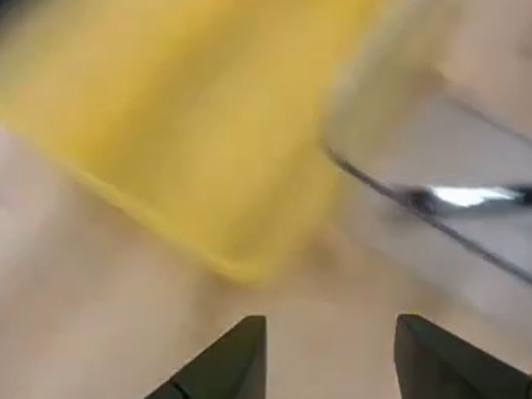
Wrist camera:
- gripper tip distance to the yellow bin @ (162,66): 296mm
